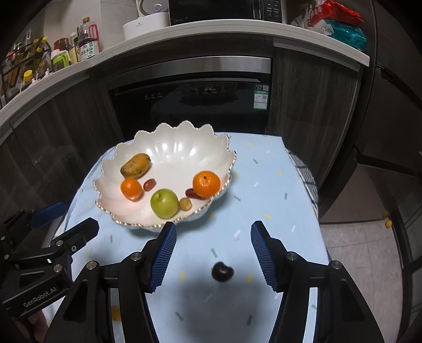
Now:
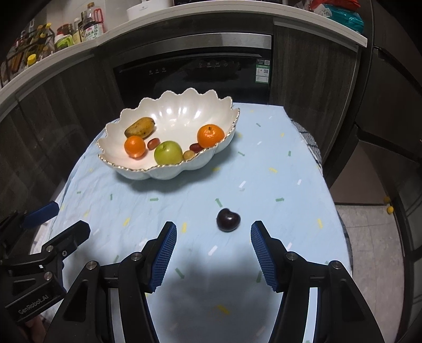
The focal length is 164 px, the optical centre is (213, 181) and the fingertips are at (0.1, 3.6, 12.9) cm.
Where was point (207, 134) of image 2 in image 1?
[202, 183]
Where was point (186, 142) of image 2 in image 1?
[182, 187]
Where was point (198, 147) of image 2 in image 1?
[193, 193]
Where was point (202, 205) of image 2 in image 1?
[198, 255]
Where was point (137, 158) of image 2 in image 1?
[134, 200]
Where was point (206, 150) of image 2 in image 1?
[202, 205]
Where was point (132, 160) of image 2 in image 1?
[129, 202]
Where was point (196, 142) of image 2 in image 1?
[191, 188]
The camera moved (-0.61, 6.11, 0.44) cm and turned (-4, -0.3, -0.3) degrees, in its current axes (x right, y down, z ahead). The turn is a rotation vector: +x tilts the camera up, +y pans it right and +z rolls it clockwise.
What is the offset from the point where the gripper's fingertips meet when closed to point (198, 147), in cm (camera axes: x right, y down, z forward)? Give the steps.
In image 1: (193, 193)
Lens distortion: small
Without the rotation = (193, 193) rotated by (4, 0.3, 0.3) degrees = (194, 181)
Disparity in y = 181 - 147 = 34 px
Pixels from centre = 181 - 181 = 0 px
Depth = (focal length × move down - pixels from centre × move ahead) / disparity = (164 × 6.11 - 0 × 0.44) / 34 = (1002.04 - 0) / 34 = 1002.04 / 34 = 29.5 cm
Right of the camera = (x - centre x) × depth / focal length = (198 - 213) × 29.5 / 164 = -2.7 cm
Down from the camera = (y - centre y) × depth / focal length = (147 - 181) × 29.5 / 164 = -6.1 cm
From the fingertips = (right, down, depth) - fingertips = (-2.7, -6.1, 29.5) - (0.1, 3.6, 12.9) = (-2.8, -9.7, 16.6) cm
Is that point where the fingertips would close? no
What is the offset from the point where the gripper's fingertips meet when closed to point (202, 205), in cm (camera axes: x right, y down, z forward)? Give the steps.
In image 1: (198, 255)
Lens distortion: too large to triangulate
Depth ≈ 23.2 cm
Right of the camera ≈ -1.4 cm
Down from the camera ≈ 3.5 cm
From the fingertips = (right, down, depth) - fingertips = (-1.4, 3.5, 23.2) - (0.1, 3.6, 12.9) = (-1.5, -0.1, 10.3) cm
Is that point where the fingertips would close? no
